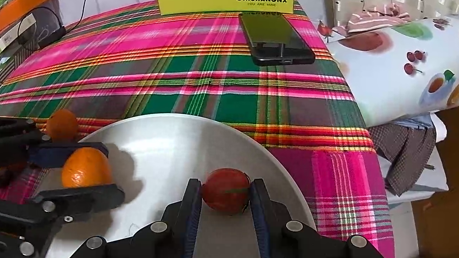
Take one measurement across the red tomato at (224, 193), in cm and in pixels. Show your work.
Actual size ≈ 2.7 cm
Edge pixels: (222, 214), (227, 168)
Apparent size = sqrt((227 - 222)^2 + (214 - 168)^2) = 46 px
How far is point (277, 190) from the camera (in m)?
0.114
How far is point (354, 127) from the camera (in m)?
0.163
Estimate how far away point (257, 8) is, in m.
0.355
